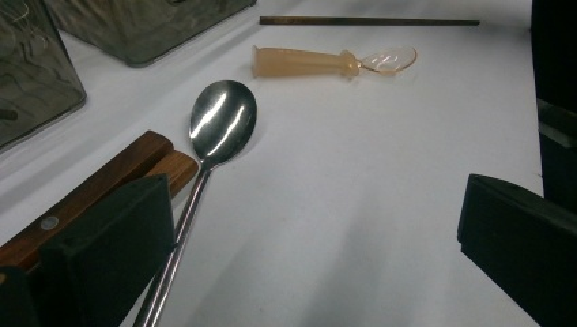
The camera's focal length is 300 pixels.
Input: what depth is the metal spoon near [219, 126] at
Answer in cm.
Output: About 16.1 centimetres from the camera.
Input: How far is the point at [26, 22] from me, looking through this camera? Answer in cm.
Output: I'd say 12.9 centimetres.
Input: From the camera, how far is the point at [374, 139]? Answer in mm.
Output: It's roughly 190 millimetres from the lens.
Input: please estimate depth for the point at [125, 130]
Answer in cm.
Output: 16.5 centimetres or so.
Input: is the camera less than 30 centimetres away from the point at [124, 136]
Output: yes
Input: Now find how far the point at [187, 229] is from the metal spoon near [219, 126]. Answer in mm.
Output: 58 millimetres
